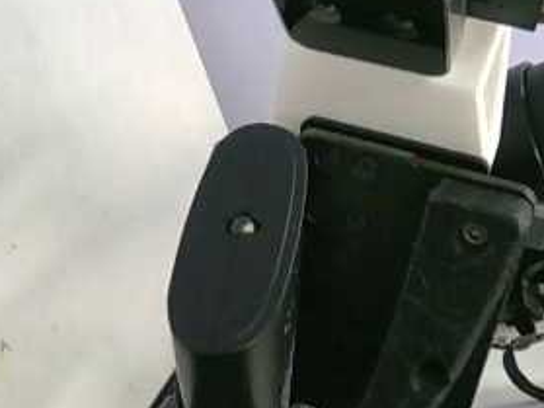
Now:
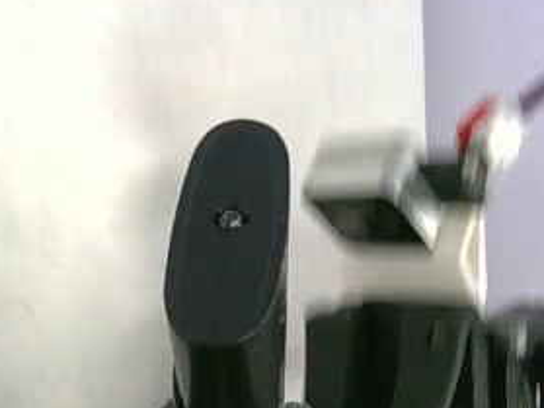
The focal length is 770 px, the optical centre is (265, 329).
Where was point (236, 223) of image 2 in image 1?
moved
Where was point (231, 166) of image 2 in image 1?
moved
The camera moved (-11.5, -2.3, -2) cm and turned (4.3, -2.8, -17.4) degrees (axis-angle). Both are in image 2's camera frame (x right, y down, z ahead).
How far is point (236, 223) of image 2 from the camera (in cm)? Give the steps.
Same point in image 1: it moved, so can't triangulate
Depth ≈ 9.8 cm
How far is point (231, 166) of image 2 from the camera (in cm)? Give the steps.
Same point in image 1: it moved, so can't triangulate
Depth ≈ 10.2 cm
